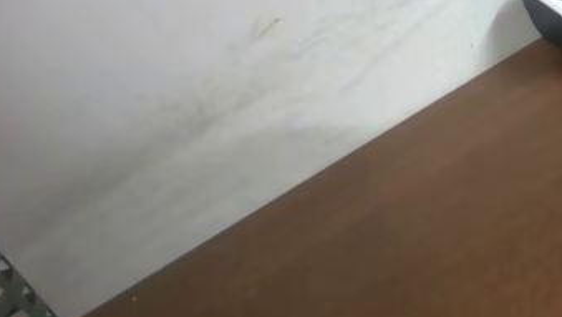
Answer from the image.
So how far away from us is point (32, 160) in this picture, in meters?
Approx. 0.67 m.

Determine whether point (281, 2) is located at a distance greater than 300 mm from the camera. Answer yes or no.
Yes.

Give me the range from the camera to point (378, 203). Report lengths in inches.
Approx. 20 in.

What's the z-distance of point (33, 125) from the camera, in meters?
Approx. 0.65 m.

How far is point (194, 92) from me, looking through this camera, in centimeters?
Approx. 62 cm.

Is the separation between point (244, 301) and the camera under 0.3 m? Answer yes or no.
No.

